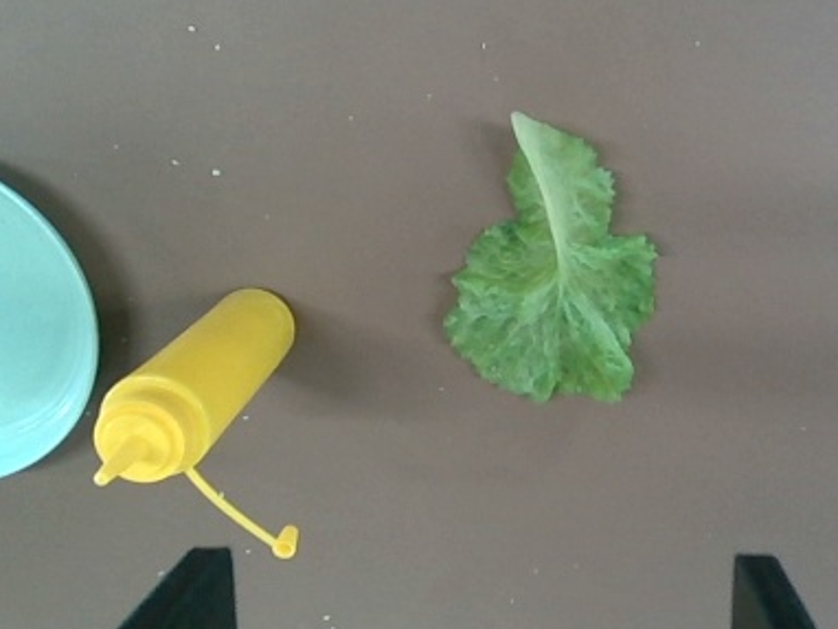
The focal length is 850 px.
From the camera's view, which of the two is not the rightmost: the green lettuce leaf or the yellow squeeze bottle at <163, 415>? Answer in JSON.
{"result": "the yellow squeeze bottle"}
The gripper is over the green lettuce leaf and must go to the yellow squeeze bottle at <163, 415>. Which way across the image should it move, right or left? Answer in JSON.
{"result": "left"}
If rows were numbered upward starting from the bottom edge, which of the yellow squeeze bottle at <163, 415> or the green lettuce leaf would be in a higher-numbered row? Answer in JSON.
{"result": "the green lettuce leaf"}
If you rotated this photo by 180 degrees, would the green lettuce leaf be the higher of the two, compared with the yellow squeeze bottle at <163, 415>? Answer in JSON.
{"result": "no"}
